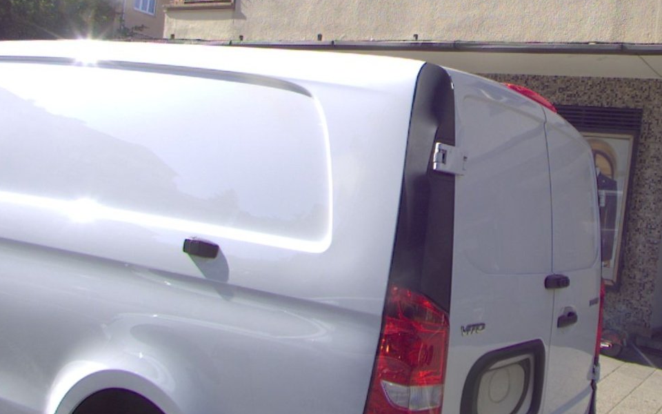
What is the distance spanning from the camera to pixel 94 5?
1897 inches

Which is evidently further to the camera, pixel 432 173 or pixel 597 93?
pixel 597 93

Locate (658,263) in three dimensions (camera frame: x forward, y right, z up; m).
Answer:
(6.92, 3.52, -0.59)

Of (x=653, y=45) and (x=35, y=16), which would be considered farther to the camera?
(x=35, y=16)

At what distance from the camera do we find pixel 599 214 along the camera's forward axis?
262 cm

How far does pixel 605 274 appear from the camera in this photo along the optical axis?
2.64 metres

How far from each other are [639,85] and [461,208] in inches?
250

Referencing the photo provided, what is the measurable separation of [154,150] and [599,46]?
639cm

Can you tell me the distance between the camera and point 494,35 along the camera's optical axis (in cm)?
824

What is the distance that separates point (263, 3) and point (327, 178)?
9.36 metres

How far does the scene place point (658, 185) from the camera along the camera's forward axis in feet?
22.8

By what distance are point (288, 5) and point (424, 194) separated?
938 centimetres

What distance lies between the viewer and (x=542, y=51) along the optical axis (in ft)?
21.9

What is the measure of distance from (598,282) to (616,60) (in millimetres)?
4581

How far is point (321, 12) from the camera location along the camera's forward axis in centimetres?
1004

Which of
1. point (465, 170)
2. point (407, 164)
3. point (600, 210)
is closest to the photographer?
point (465, 170)

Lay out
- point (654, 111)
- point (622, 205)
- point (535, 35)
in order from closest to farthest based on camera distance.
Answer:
point (622, 205), point (654, 111), point (535, 35)

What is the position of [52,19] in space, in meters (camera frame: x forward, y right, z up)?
(33.91, -12.92, 8.53)

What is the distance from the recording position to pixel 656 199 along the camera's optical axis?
274 inches

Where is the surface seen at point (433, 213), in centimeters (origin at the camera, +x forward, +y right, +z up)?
(170, 26, -2)

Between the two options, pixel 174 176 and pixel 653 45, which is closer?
pixel 174 176

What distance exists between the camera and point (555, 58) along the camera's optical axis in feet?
22.5

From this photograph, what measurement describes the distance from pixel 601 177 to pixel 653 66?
4487mm
